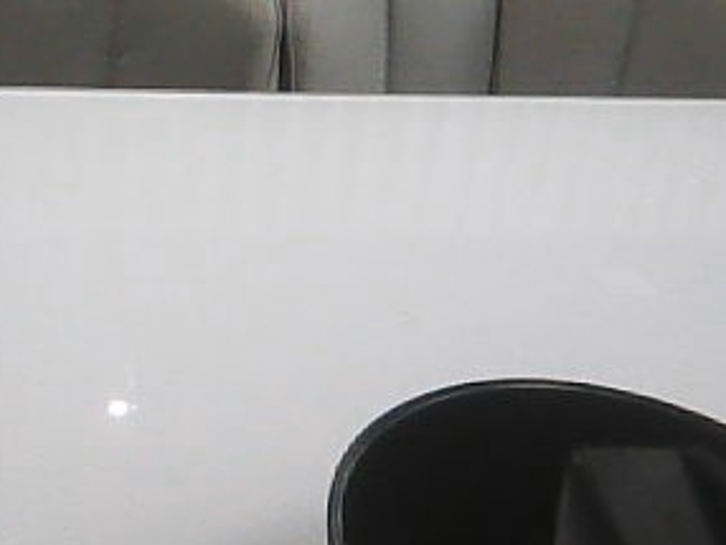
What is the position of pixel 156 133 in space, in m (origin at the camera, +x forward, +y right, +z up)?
(0.791, -0.133, 0.090)

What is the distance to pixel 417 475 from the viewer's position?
1.398ft

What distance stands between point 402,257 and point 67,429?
0.791 feet

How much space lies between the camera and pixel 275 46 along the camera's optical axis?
105.6 centimetres

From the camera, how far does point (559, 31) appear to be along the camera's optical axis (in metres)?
1.221

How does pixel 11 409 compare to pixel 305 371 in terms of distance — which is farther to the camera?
pixel 305 371

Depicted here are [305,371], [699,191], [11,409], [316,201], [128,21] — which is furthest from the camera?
[128,21]

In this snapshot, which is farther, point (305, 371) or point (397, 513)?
point (305, 371)

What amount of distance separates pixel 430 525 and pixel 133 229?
0.979 feet

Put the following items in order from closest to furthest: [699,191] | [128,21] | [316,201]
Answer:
[316,201] → [699,191] → [128,21]

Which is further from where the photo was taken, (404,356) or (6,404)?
(404,356)

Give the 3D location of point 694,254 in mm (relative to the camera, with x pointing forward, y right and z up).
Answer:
(744, 190, 11)

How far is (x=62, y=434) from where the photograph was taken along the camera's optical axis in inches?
20.03

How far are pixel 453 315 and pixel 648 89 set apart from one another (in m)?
0.645

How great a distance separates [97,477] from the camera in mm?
490

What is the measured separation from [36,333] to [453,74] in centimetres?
71.9

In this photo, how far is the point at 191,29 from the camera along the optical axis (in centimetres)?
105.3

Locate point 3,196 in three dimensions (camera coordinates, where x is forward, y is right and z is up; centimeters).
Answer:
(68.7, -20.2, 4.3)

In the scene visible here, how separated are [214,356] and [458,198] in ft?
0.791

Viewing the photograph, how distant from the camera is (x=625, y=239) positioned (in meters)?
0.748

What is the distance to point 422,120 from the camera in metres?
0.872

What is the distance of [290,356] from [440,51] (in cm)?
66.9

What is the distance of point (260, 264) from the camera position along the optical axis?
0.663 metres
